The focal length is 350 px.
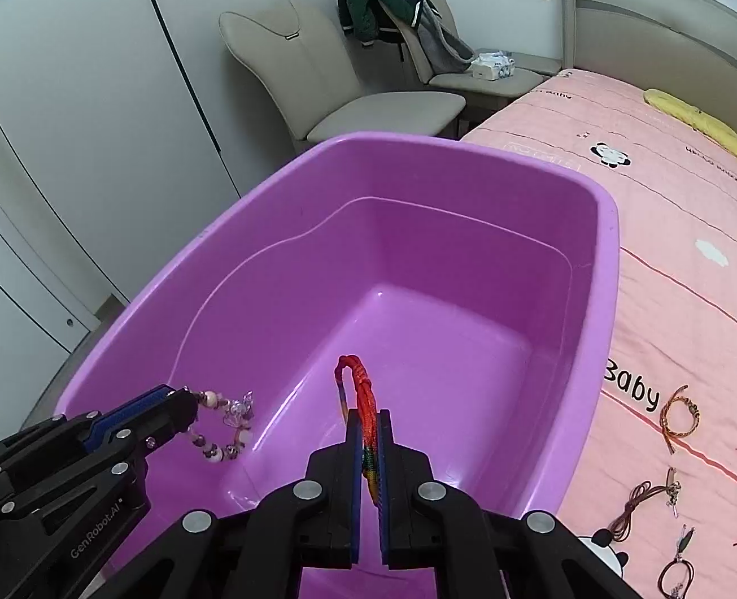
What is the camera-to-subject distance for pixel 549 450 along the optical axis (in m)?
0.101

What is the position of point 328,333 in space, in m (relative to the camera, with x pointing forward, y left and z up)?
(0.367, 0.042, -0.036)

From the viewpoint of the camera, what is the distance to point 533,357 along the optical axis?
301 millimetres

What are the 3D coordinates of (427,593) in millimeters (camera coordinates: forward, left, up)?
(192, -47, -222)

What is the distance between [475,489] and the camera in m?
0.242

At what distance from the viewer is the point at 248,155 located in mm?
1040

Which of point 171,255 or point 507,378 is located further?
point 171,255

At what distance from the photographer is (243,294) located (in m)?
0.262

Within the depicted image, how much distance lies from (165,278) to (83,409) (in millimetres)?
105

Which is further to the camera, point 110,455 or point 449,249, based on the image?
point 449,249

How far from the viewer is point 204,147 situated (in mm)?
908

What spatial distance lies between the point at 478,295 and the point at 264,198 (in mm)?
219

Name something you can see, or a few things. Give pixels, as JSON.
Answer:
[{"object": "pink sheet", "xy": [702, 308]}, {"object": "orange braided bracelet", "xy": [677, 409]}, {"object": "red woven cord bracelet", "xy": [362, 398]}]

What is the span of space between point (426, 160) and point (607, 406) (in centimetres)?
28.5

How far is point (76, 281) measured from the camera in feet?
3.681

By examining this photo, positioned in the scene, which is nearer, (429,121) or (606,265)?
(606,265)

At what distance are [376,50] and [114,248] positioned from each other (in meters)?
1.272

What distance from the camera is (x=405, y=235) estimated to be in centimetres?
34.3
